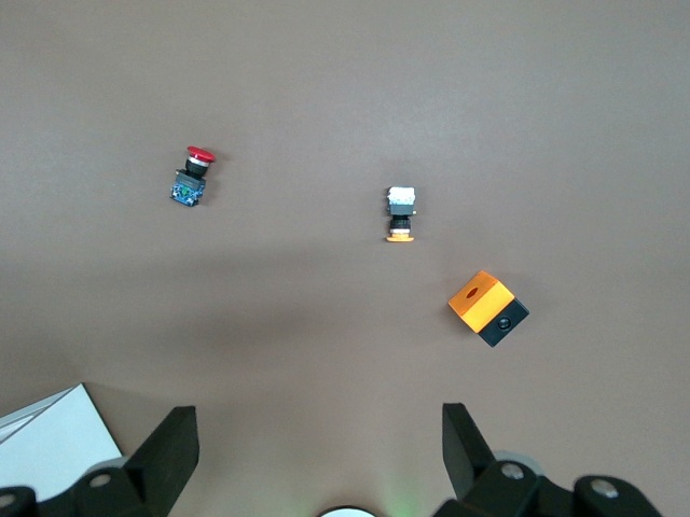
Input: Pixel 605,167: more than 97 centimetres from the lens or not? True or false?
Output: false
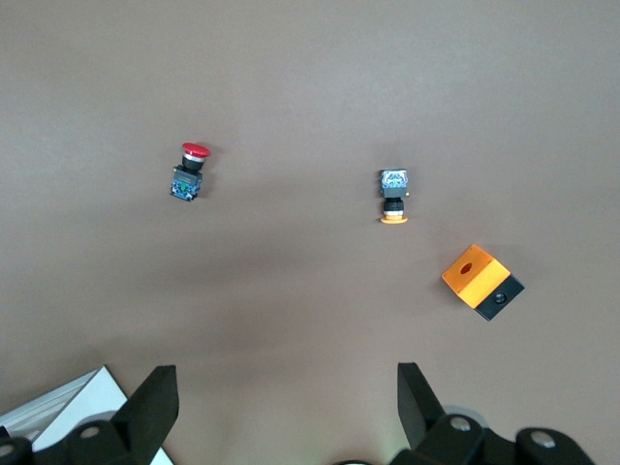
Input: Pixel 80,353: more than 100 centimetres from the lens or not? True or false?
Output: false
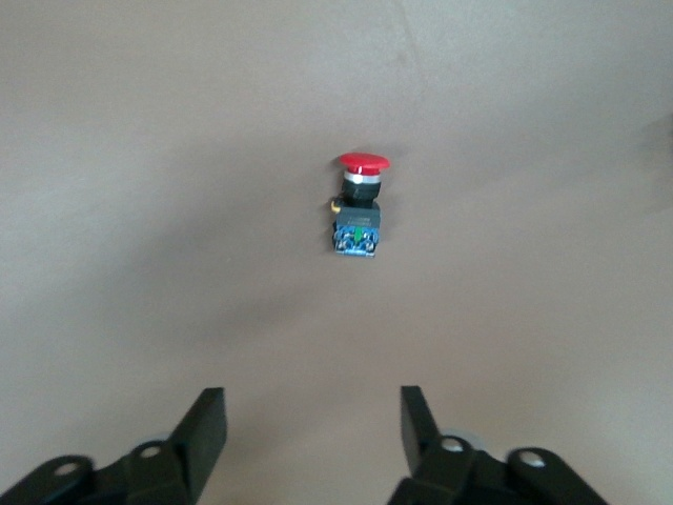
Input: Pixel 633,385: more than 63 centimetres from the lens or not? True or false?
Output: false
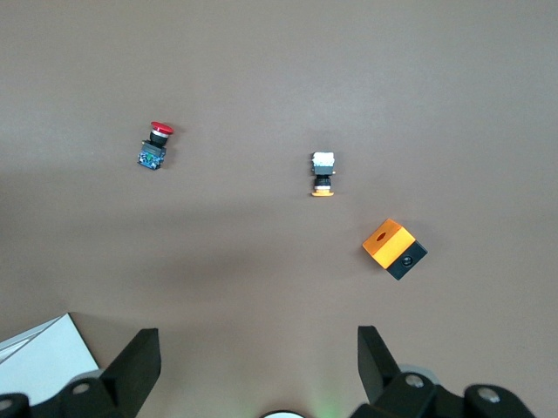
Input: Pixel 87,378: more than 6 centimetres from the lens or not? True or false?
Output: true
